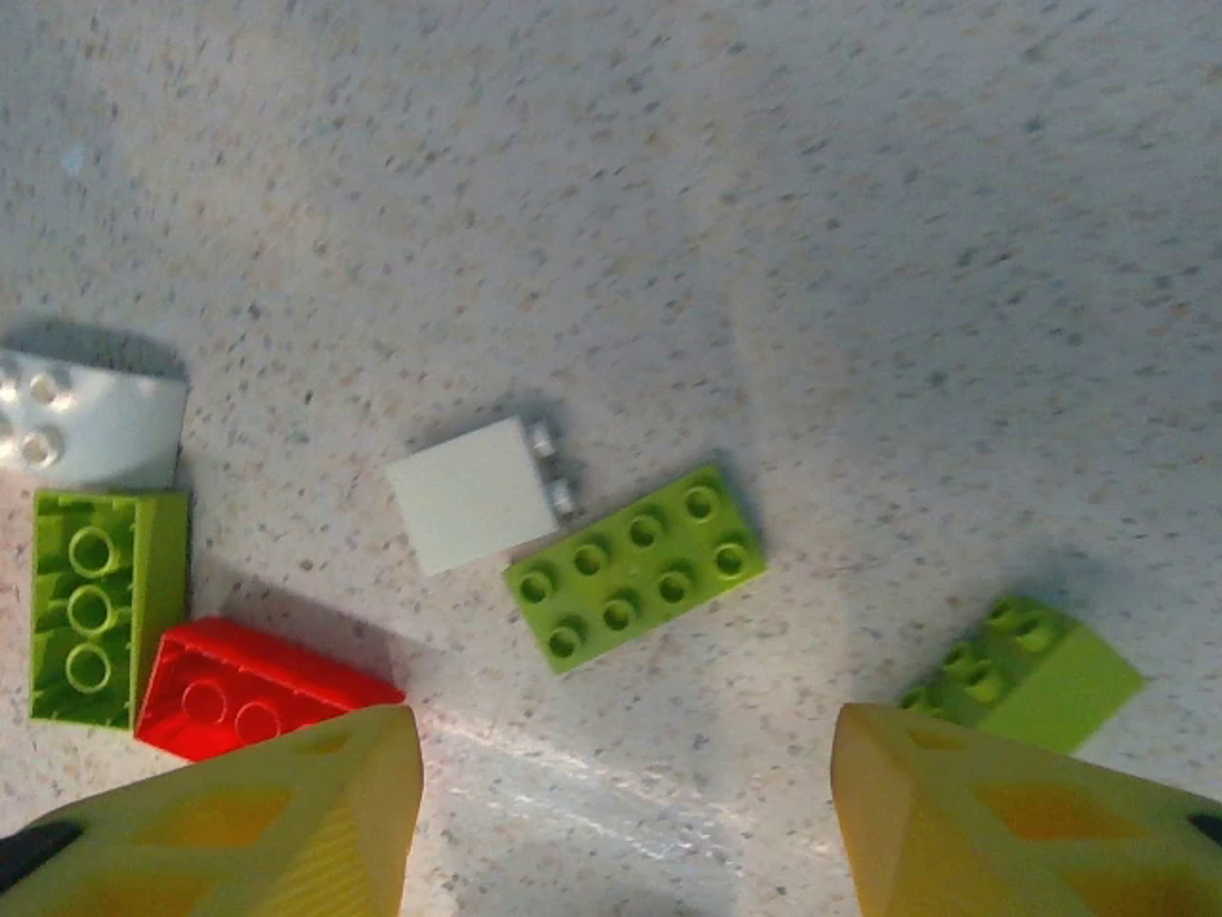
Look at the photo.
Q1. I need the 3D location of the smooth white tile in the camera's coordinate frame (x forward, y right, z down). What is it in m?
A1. [0.193, -0.036, 0.008]

